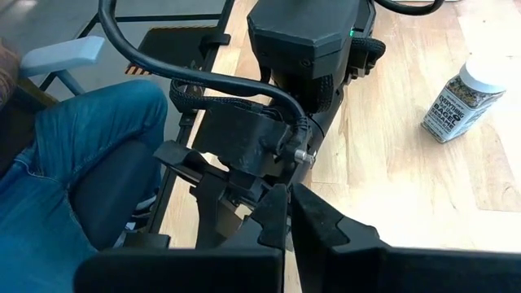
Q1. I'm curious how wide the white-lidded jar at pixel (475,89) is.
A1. The width of the white-lidded jar at pixel (475,89) is 52 mm.

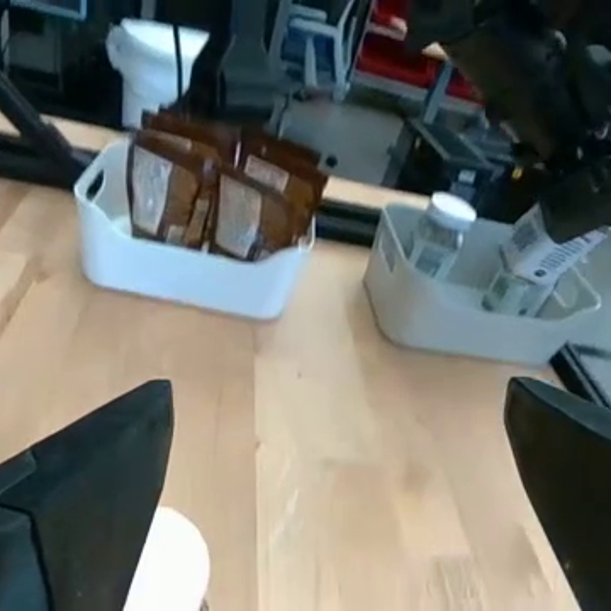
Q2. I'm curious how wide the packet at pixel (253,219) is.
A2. The width of the packet at pixel (253,219) is 66 mm.

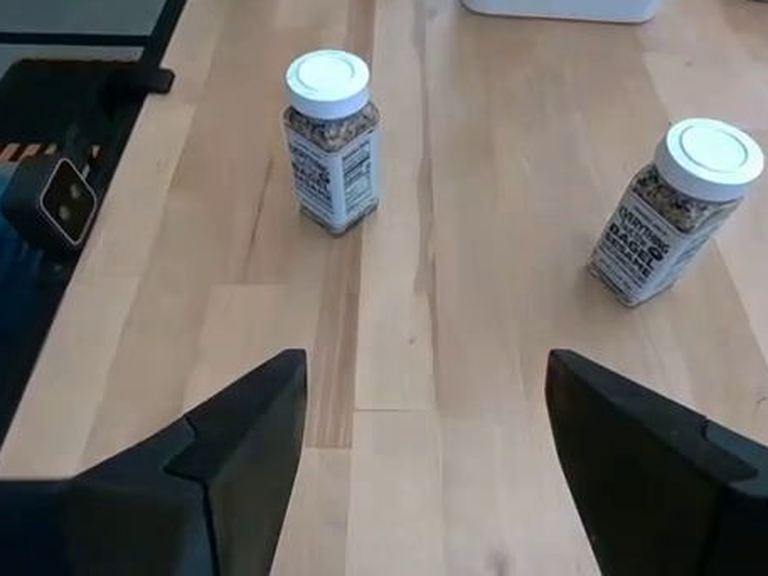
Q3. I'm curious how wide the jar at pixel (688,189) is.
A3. The width of the jar at pixel (688,189) is 49 mm.

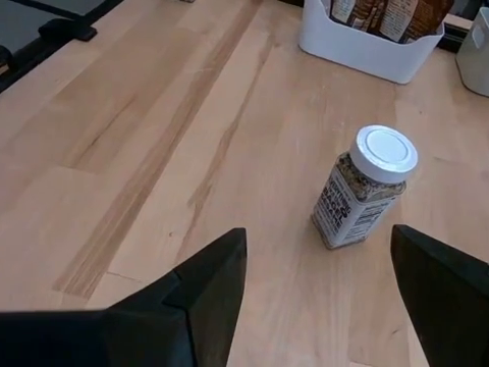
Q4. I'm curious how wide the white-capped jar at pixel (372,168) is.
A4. The width of the white-capped jar at pixel (372,168) is 51 mm.

